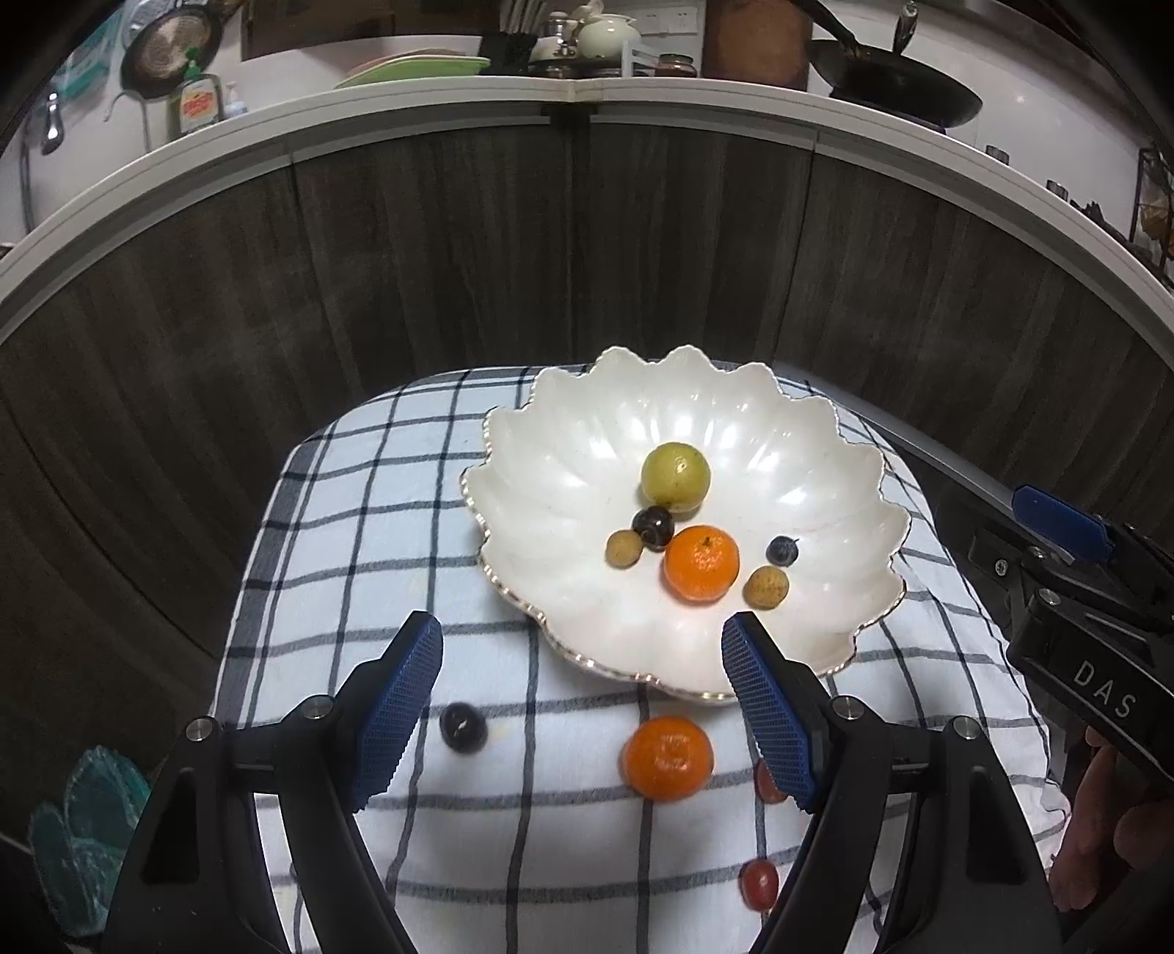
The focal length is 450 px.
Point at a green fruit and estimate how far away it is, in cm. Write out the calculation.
Pixel: (674, 475)
Opposite edges: (644, 461), (707, 491)
Span in the image = √((707 - 644)² + (491 - 461)²) = 70 px
True span ≈ 4.7 cm
Distance = focal length × true span / span in the image = 450 × 4.7 / 70 = 30.2 cm
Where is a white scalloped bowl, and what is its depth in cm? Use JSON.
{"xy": [556, 481], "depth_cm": 32.5}
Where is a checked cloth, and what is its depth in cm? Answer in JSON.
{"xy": [519, 846], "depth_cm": 17.1}
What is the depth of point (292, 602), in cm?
25.8
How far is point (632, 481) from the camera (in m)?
0.339
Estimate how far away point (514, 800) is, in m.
0.189
